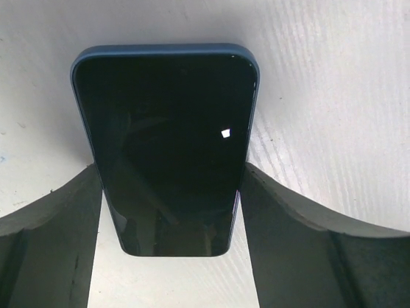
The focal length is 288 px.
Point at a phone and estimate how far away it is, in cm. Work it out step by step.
Location: (167, 138)
Endpoints: (91, 150), (247, 150)
Span in the image = 247 - 91 = 156 px
Real span ≈ 7.0 cm
Distance from the camera = focal length * real span / span in the image = 288 * 7.0 / 156 = 12.9 cm
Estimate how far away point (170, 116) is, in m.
0.117
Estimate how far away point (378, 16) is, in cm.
10.0
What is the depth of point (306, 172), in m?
0.148
